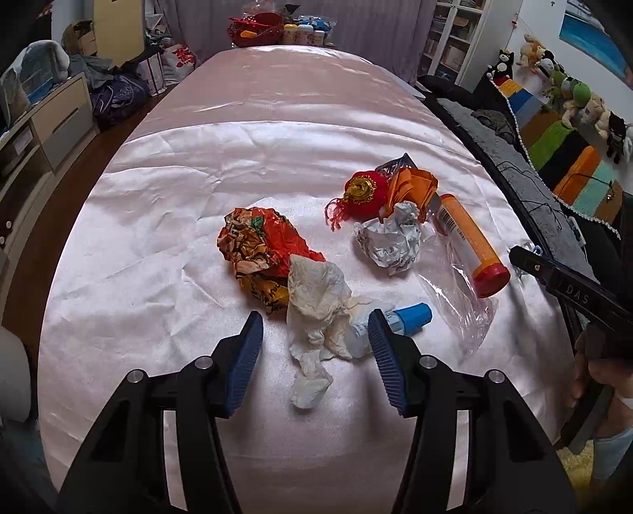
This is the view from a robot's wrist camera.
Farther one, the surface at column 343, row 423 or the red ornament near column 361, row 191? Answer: The red ornament near column 361, row 191 sits farther back.
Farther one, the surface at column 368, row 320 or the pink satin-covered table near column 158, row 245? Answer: The pink satin-covered table near column 158, row 245 sits farther back.
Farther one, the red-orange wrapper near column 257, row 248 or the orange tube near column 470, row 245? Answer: The orange tube sits farther back.
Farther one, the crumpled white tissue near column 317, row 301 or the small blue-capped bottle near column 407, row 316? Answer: The small blue-capped bottle sits farther back.
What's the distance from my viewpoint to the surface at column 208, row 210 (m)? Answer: 0.18m, roughly.
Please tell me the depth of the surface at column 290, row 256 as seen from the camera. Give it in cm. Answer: I'd estimate 12cm.
